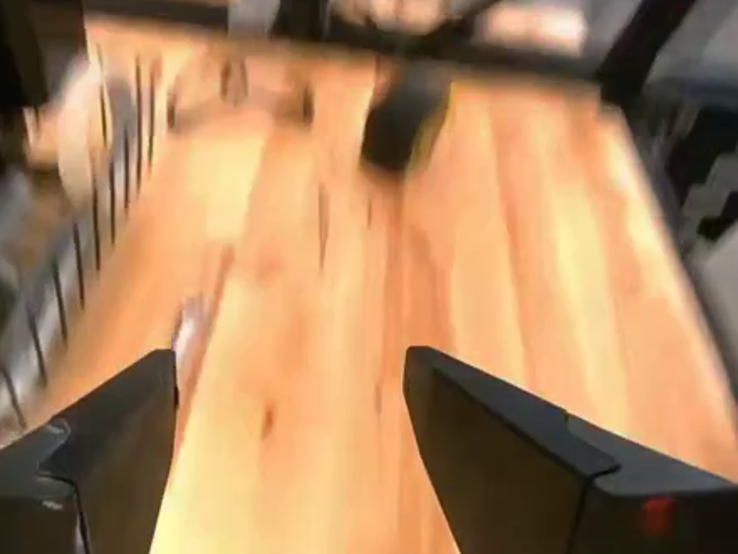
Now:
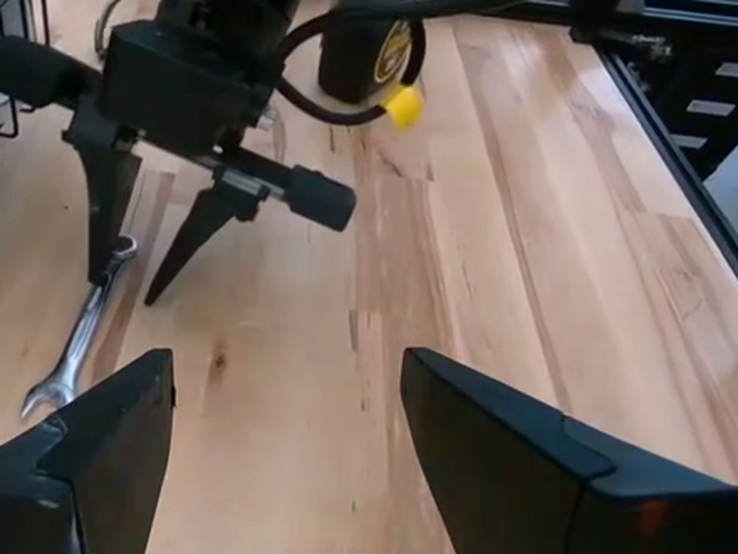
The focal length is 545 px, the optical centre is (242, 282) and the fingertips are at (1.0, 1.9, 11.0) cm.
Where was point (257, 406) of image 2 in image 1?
[298, 459]
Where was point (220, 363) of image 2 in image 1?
[270, 422]
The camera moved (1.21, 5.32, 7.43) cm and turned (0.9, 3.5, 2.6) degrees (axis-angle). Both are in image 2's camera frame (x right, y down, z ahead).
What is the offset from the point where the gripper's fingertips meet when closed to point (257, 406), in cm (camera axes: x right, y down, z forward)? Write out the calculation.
Same point in image 1: (298, 459)
Lens distortion: small
With the camera's turn undone = (298, 459) rotated by (-0.9, -3.5, -2.6) degrees = (273, 466)
Disparity in y = 466 − 406 = 60 px
Pixels from centre = 466 − 282 = 184 px
Depth = (focal length × move down − pixels from centre × move ahead) / disparity = (545 × 5.32 − 184 × 7.43) / 60 = (2899.4 − 1367.12) / 60 = 1532.28 / 60 = 25.5 cm
Right of the camera = (x − centre x) × depth / focal length = (257 − 242) × 25.5 / 545 = 0.7 cm
Down from the camera = (y − centre y) × depth / focal length = (406 − 282) × 25.5 / 545 = 5.8 cm
Offset = (right, down, depth) − fingertips = (0.7, 5.8, 25.5) − (1.0, 1.9, 11.0) = (-0.3, 3.9, 14.5) cm
If I closed now, would that point be between the fingertips? no
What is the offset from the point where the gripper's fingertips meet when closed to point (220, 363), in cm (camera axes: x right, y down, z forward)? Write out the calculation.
Same point in image 1: (270, 422)
Lens distortion: small
With the camera's turn undone = (270, 422) rotated by (-0.9, -3.5, -2.6) degrees = (243, 430)
Disparity in y = 430 − 363 = 67 px
Pixels from centre = 430 − 282 = 148 px
Depth = (focal length × move down − pixels from centre × move ahead) / disparity = (545 × 5.32 − 148 × 7.43) / 67 = (2899.4 − 1099.64) / 67 = 1799.76 / 67 = 26.9 cm
Right of the camera = (x − centre x) × depth / focal length = (220 − 242) × 26.9 / 545 = -1.1 cm
Down from the camera = (y − centre y) × depth / focal length = (363 − 282) × 26.9 / 545 = 4.0 cm
Offset = (right, down, depth) − fingertips = (-1.1, 4.0, 26.9) − (1.0, 1.9, 11.0) = (-2.1, 2.1, 15.9) cm
If I closed now, would that point be between the fingertips? no
